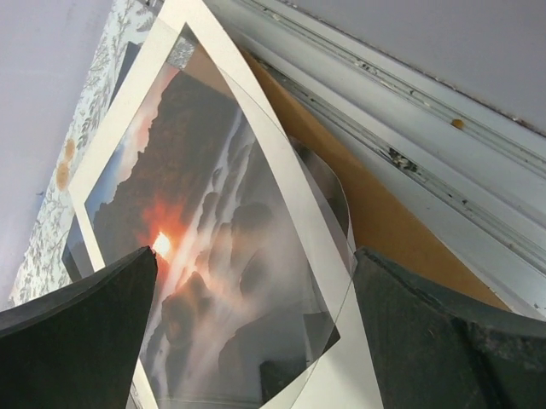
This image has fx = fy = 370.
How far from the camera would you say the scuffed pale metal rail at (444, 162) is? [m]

0.230

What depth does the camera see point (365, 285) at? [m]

0.132

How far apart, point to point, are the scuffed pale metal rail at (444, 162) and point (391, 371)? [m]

0.159

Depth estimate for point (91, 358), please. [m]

0.089

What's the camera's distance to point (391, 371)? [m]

0.108

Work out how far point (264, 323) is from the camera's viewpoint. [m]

0.265

